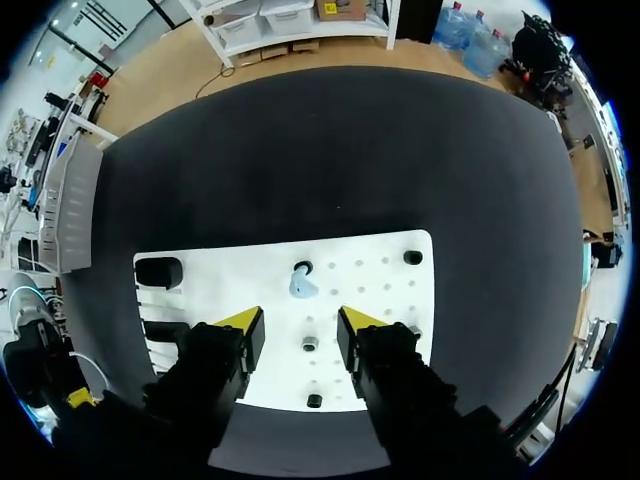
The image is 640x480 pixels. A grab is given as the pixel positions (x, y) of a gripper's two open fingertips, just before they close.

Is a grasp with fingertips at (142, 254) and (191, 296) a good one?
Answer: Yes

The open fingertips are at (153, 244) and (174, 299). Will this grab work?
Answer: Yes

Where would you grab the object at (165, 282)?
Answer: [[163, 245], [166, 296]]

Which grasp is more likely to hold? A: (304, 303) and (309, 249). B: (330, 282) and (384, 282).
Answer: A

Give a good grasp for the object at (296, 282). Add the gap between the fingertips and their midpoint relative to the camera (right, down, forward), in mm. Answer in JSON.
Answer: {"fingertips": [[280, 276], [334, 277]], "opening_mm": 38, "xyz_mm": [0, 30, 146]}

